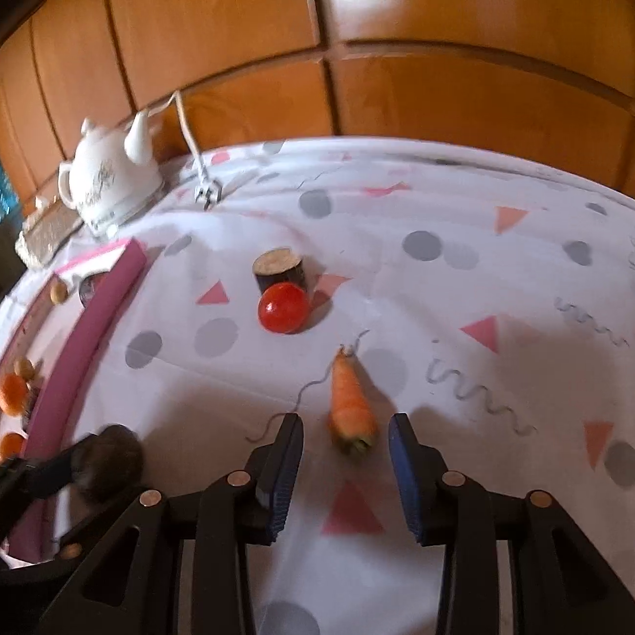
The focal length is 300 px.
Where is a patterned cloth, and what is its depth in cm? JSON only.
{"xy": [553, 336], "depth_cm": 15.6}
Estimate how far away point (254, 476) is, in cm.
7.8
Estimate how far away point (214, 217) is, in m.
0.246
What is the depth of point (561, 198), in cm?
23.7
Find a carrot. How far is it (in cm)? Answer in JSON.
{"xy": [352, 422], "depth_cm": 11.9}
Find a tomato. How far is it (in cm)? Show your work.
Position in the image: (285, 307)
Endpoints: (258, 307), (309, 307)
Apparent size = 309 - 258 = 51 px
Real size ≈ 2.9 cm
Depth = focal length * real size / apparent size = 300 * 2.9 / 51 = 17.1 cm
